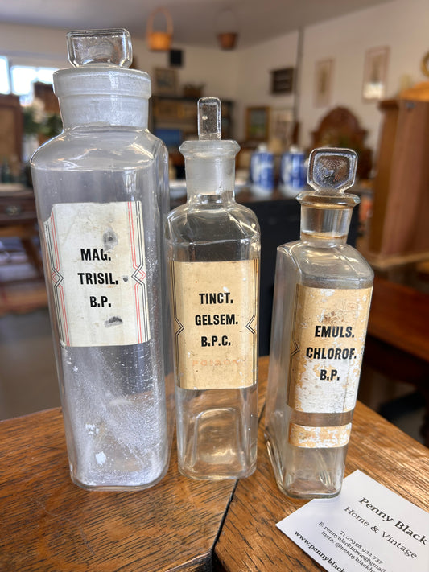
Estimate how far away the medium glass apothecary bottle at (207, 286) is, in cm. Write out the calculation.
Opposite edges: (214, 96), (211, 478)
True span ≈ 30.9 cm
Span in the image = sqrt((214 - 211)^2 + (478 - 96)^2) = 382 px
Focal length ≈ 410 px
Distance from the camera = focal length * true span / span in the image = 410 * 30.9 / 382 = 33.2 cm
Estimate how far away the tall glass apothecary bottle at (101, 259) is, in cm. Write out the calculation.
Opposite edges: (101, 31), (107, 490)
True span ≈ 35.6 cm
Span in the image = sqrt((107 - 101)^2 + (490 - 31)^2) = 459 px
Distance from the camera = focal length * true span / span in the image = 410 * 35.6 / 459 = 31.8 cm
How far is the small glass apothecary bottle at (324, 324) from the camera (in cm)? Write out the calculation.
Opposite edges: (331, 148), (306, 499)
True span ≈ 27.9 cm
Span in the image = sqrt((331 - 306)^2 + (499 - 148)^2) = 352 px
Distance from the camera = focal length * true span / span in the image = 410 * 27.9 / 352 = 32.5 cm
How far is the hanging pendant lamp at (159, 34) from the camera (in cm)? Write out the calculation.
Opposite edges: (160, 7), (158, 52)
True span ≈ 32.6 cm
Span in the image = sqrt((160 - 158)^2 + (52 - 7)^2) = 45 px
Distance from the camera = focal length * true span / span in the image = 410 * 32.6 / 45 = 297.0 cm
